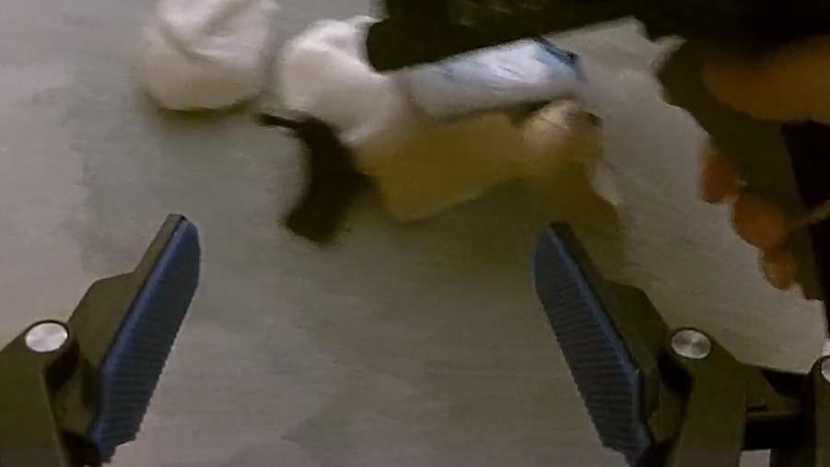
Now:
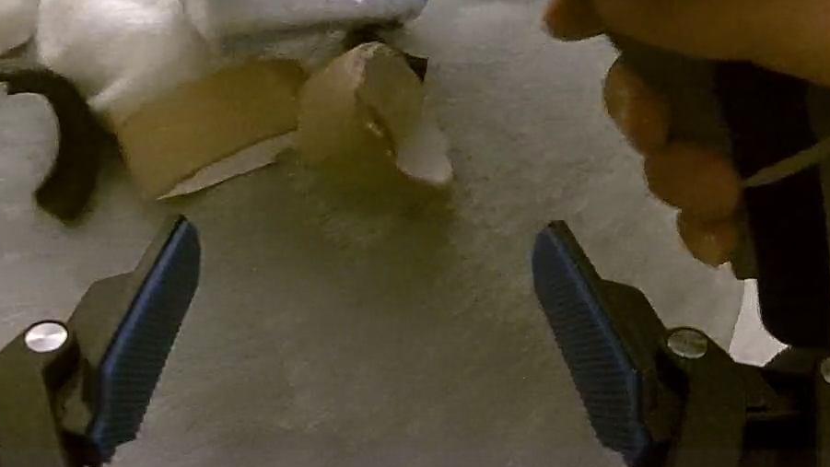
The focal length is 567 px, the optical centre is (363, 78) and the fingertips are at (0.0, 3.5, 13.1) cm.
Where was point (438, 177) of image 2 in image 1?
[614, 202]
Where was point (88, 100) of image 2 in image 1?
[340, 142]
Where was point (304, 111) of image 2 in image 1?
[517, 153]
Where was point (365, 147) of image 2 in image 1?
[560, 181]
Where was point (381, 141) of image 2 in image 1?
[573, 176]
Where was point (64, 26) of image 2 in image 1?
[316, 80]
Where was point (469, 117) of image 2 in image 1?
[629, 158]
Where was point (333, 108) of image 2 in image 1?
[535, 152]
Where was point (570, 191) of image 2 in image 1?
[703, 215]
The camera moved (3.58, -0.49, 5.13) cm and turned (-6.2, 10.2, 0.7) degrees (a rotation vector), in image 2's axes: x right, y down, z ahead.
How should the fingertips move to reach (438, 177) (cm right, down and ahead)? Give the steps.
Same point in image 1: (614, 202)
Lens distortion: too large to triangulate
Depth by eye ≈ 15.2 cm
Right of the camera = (x - centre x) · depth / focal length = (438 - 363) · 15.2 / 567 = 2.0 cm
Down from the camera = (y - centre y) · depth / focal length = (177 - 78) · 15.2 / 567 = 2.7 cm
Offset = (right, down, depth) - fingertips = (2.0, 2.7, 15.2) - (0.0, 3.5, 13.1) = (2.0, -0.8, 2.1) cm
Is that point where the fingertips would close? no
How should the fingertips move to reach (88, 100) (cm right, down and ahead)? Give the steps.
Same point in image 1: (340, 142)
Lens distortion: too large to triangulate
Depth by eye ≈ 15.2 cm
Right of the camera ≈ -8.0 cm
Down from the camera ≈ 0.7 cm
Offset = (right, down, depth) - fingertips = (-8.0, 0.7, 15.2) - (0.0, 3.5, 13.1) = (-8.0, -2.8, 2.1) cm
Is that point where the fingertips would close? no
